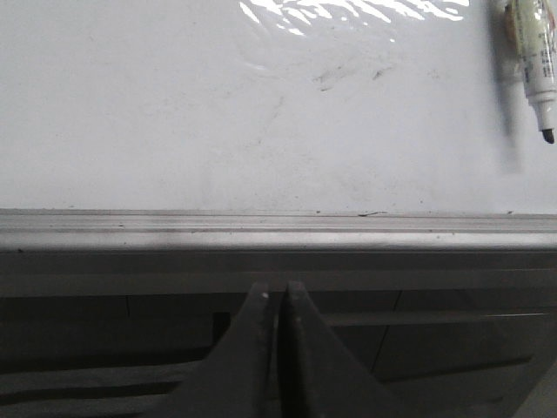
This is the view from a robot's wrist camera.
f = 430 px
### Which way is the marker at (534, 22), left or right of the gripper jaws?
right

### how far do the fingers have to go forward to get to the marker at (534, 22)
about 15.6 centimeters

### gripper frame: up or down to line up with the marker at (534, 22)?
up

